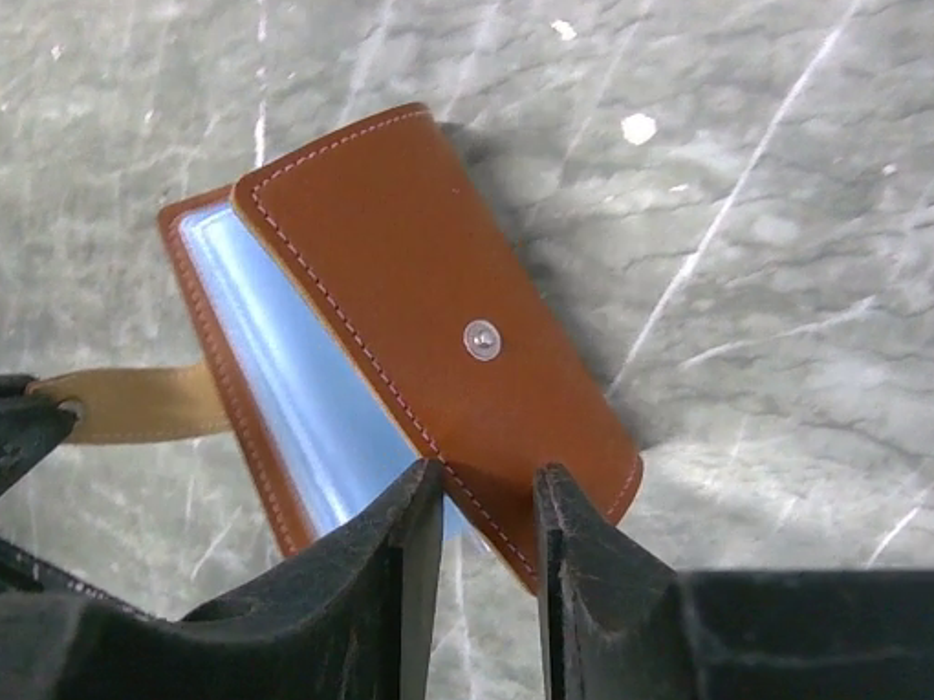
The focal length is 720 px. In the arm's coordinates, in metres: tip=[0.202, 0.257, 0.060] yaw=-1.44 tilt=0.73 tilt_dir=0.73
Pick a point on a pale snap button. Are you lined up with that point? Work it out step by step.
Pale snap button: at (482, 338)
Spot straight below the gripper: (502, 470)
Error right in the image ≈ -0.011 m
Error up in the image ≈ 0.025 m
Image right, in the arm's axes = (cos(yaw), sin(yaw)) = (cos(-1.44), sin(-1.44)) = (0.130, -0.991)
Image up, in the arm's axes = (-sin(yaw), cos(yaw)) = (0.991, 0.130)
Move = error right * image right + error up * image up = -0.011 * (0.130, -0.991) + 0.025 * (0.991, 0.130) = (0.023, 0.014) m
Goal = tip + move = (0.202, 0.257) + (0.023, 0.014) = (0.225, 0.271) m
Length of the move = sqrt(0.023^2 + 0.014^2) = 0.027 m
Lined up (within 0.02 m)? 0.027 >= 0.02, so no
